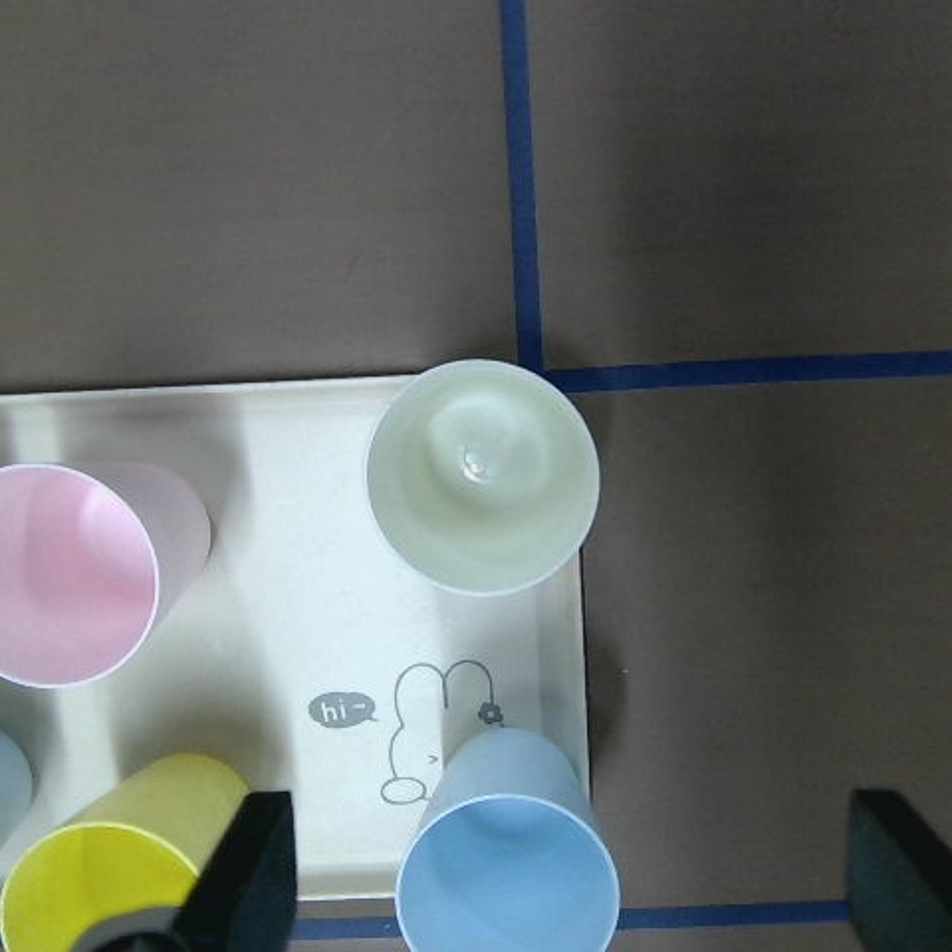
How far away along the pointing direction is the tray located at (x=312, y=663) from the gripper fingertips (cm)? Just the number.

22.7

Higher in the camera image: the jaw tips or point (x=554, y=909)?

the jaw tips

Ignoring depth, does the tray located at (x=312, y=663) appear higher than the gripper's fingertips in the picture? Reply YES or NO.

YES

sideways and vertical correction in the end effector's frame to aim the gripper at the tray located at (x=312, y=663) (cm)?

9.8 left, 4.7 down

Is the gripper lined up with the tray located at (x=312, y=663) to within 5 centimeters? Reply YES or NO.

NO

